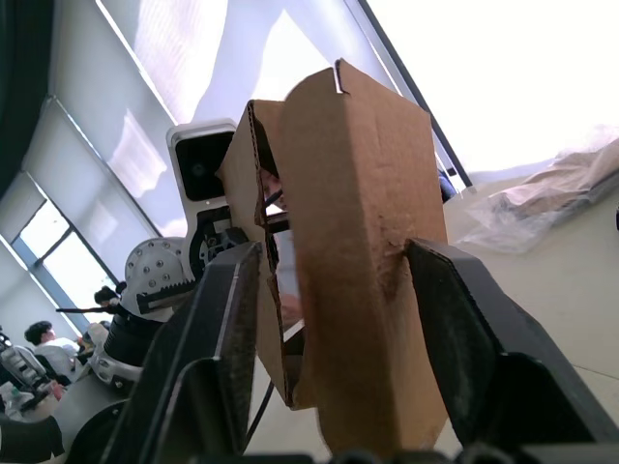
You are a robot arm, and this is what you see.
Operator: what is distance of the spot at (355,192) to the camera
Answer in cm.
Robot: 8.8 centimeters
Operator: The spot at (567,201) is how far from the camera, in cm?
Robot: 50.4 centimeters
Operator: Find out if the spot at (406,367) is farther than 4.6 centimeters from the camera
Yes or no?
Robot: Yes
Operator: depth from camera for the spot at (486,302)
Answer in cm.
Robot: 6.5 centimeters
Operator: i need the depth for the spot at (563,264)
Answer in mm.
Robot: 430 millimeters
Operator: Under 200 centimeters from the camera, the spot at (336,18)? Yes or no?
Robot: Yes
